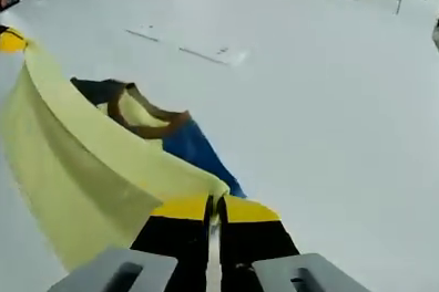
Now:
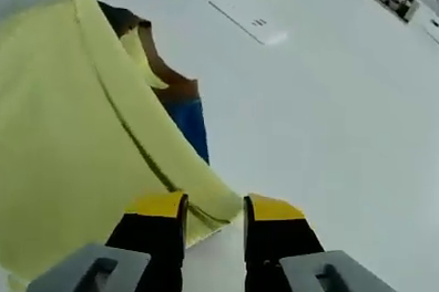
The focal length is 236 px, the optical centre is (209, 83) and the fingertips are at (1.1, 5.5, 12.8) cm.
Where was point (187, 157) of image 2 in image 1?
[190, 174]
